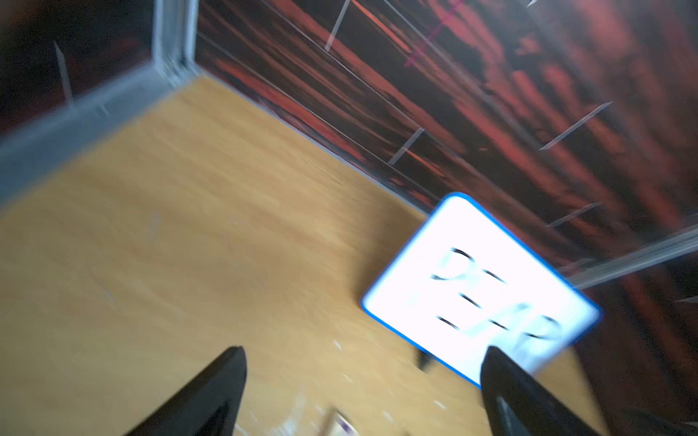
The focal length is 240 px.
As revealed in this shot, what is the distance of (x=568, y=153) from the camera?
0.502 m

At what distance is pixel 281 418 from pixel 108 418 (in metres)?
0.147

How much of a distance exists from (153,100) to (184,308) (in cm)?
32.1

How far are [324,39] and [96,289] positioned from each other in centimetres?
44.8

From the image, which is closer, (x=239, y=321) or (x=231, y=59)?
(x=239, y=321)

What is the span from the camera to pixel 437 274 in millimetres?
337

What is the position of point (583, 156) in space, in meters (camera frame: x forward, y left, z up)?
(0.503, -0.474, 0.121)

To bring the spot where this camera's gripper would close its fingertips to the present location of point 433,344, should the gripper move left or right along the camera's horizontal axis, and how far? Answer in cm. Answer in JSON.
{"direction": "right", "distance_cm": 12.0}

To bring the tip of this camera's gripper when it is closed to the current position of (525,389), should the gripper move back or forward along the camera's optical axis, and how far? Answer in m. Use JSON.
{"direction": "back", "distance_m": 0.025}

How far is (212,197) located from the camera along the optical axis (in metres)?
0.349

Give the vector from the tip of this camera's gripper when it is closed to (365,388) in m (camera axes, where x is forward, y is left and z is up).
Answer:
(0.233, -0.016, -0.164)

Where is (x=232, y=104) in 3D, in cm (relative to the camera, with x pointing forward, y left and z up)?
(47.1, 23.4, 20.6)

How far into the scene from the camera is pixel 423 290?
1.129 feet

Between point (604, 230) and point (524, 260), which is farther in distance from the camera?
point (604, 230)

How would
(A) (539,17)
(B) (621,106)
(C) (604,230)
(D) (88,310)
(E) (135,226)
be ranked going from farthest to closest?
(C) (604,230) > (B) (621,106) > (A) (539,17) > (E) (135,226) > (D) (88,310)

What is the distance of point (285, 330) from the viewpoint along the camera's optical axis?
12.20 inches

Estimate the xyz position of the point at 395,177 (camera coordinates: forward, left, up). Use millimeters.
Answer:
(594, -102, 93)

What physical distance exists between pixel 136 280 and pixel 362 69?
0.443 m

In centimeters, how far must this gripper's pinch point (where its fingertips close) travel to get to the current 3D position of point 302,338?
25.0

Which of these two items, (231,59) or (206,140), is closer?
(206,140)

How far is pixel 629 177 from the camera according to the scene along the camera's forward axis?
524 mm

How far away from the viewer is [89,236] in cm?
25.1

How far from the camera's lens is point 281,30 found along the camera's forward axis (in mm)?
427

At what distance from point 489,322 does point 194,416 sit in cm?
39.1

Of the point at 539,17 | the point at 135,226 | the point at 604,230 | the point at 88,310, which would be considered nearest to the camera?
the point at 88,310

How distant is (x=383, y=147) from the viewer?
544 mm

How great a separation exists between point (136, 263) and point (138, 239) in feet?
0.093
